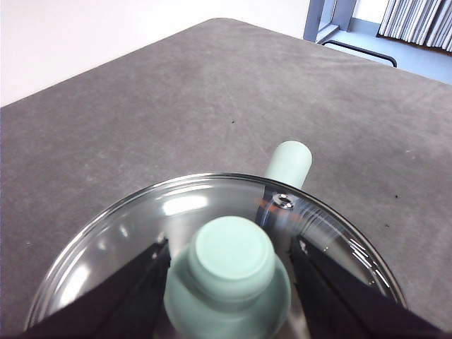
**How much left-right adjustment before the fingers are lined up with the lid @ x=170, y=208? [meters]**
0.033 meters left

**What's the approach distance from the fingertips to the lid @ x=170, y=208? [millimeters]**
39 millimeters

